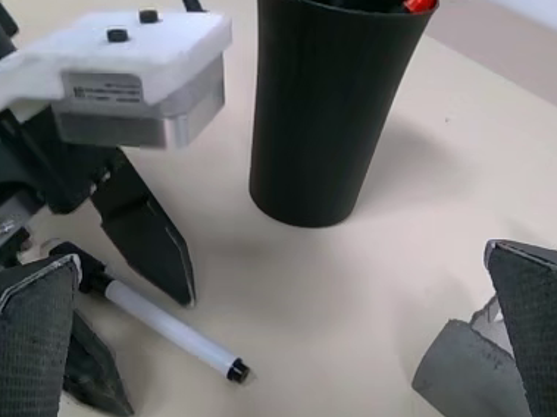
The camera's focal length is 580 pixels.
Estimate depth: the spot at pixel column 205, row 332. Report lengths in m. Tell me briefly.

0.231 meters, roughly.

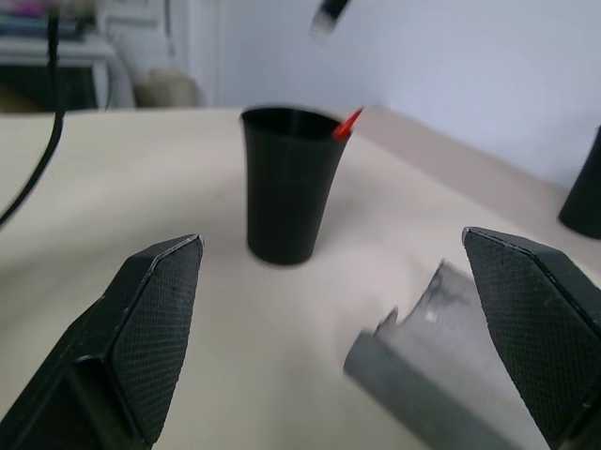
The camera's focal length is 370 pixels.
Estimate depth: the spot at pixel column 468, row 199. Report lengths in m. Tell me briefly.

0.466 meters, roughly.

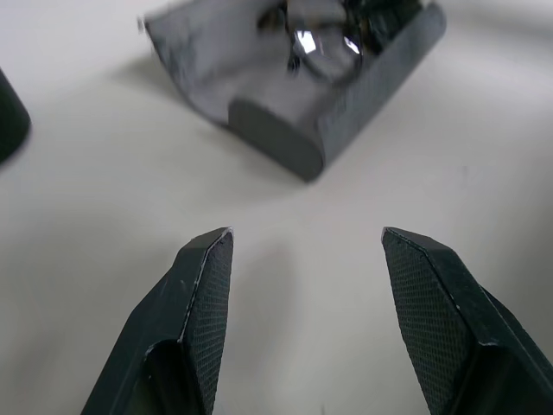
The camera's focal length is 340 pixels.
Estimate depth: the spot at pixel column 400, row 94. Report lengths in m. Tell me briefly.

0.212 meters, roughly.

